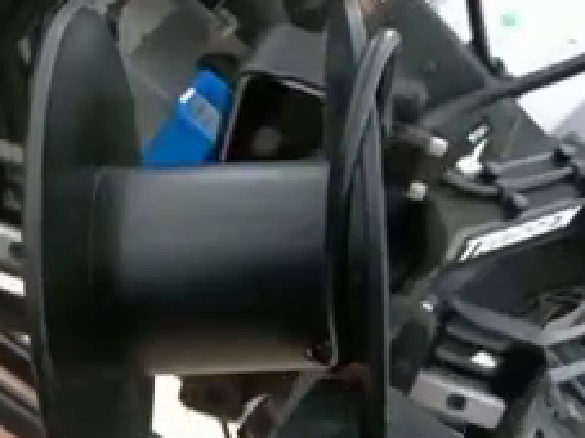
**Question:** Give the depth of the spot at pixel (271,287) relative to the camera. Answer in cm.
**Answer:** Approximately 11.6 centimetres

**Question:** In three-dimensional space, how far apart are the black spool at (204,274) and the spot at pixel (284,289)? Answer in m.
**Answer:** Approximately 0.012 metres

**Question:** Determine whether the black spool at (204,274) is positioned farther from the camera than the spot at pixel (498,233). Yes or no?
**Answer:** No

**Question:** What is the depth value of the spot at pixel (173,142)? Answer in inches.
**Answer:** Approximately 78.9 inches

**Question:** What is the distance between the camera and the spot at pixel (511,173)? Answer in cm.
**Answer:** Approximately 44.9 centimetres

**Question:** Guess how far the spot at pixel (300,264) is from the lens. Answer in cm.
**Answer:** Approximately 11.4 centimetres

